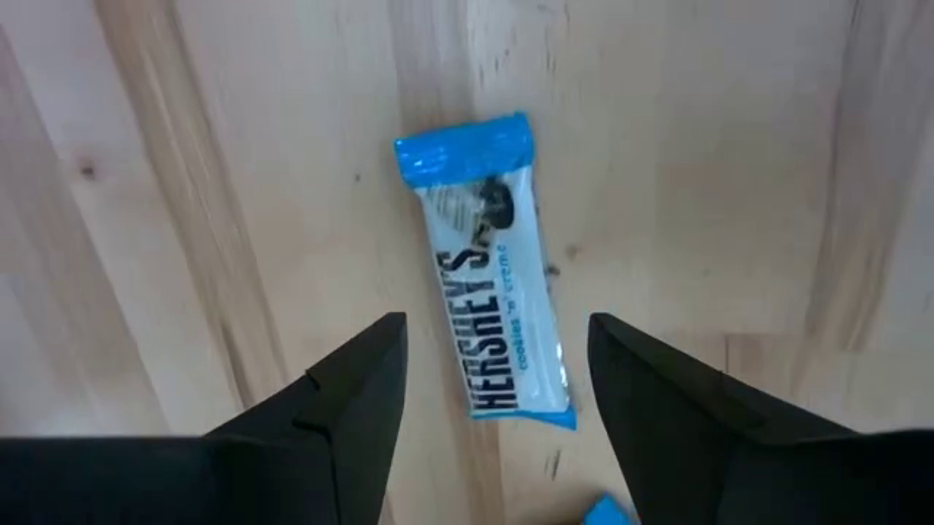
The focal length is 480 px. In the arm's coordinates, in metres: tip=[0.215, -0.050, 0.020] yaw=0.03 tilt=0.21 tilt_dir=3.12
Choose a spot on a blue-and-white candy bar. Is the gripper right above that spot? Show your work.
Blue-and-white candy bar: at (489, 328)
Spot straight below the gripper: (519, 304)
Gap right in the image ≈ -0.007 m
Gap up in the image ≈ -0.008 m
Image right, in the arm's axes = (cos(yaw), sin(yaw)) = (cos(0.03), sin(0.03)) = (1.000, 0.030)
Image up, in the arm's axes = (-sin(yaw), cos(yaw)) = (-0.030, 1.000)
Move = gap right * image right + gap up * image up = -0.007 * (1.000, 0.030) + (-0.008) * (-0.030, 1.000) = (-0.007, -0.008) m
Goal = tip + move = (0.215, -0.050) + (-0.007, -0.008) = (0.208, -0.058) m
Distance to move = sqrt((-0.007)^2 + (-0.008)^2) = 0.011 m
Lined up (within 0.02 m)? 0.011 < 0.02, so yes
